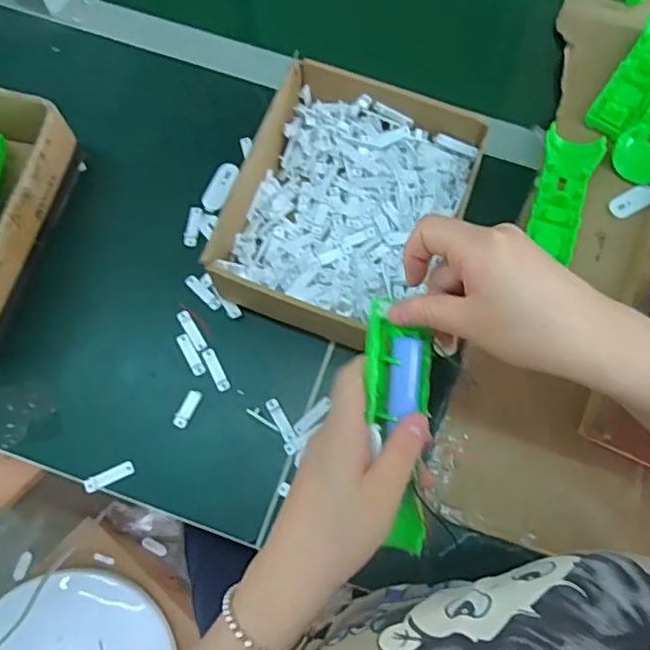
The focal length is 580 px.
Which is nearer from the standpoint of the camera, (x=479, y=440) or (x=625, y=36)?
(x=479, y=440)

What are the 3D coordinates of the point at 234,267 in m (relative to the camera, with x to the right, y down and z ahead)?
(-0.071, -0.046, 0.466)

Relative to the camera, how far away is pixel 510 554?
44.4 centimetres

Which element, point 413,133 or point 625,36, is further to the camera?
point 625,36

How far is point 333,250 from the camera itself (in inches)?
19.81

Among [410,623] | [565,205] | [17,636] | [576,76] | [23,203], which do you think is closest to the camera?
[410,623]

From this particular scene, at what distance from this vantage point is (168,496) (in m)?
0.457

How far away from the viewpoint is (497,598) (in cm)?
30.4

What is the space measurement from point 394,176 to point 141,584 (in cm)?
89.5

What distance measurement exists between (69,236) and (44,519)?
825 mm

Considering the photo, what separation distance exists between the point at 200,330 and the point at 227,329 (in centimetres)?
2.2

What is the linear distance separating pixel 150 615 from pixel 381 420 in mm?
875

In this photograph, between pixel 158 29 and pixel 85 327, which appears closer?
pixel 85 327

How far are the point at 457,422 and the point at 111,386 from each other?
0.930 ft

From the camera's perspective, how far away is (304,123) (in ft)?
1.707

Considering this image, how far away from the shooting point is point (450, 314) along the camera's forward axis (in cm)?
33.1

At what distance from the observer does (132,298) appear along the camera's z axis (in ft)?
1.661

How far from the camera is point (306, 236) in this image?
0.510 m

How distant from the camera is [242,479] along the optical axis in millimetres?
460

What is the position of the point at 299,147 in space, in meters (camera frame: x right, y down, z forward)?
(-0.022, -0.159, 0.518)

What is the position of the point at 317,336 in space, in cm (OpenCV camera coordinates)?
(-0.6, 0.9, 49.5)

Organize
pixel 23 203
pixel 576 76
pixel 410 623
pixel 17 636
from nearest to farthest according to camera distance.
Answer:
pixel 410 623 < pixel 23 203 < pixel 576 76 < pixel 17 636

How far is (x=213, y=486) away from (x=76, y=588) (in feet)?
2.380
